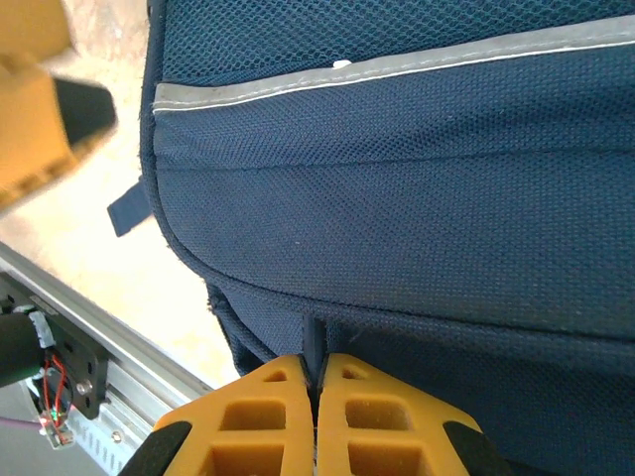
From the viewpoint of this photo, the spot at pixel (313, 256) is 90 mm away.
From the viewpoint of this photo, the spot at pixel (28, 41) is 88 mm away.
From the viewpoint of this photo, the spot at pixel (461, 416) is 65 mm away.
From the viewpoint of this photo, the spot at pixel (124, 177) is 282 mm away.
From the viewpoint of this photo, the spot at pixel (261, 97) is 102 mm away.
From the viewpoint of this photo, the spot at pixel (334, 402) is 69 mm away.
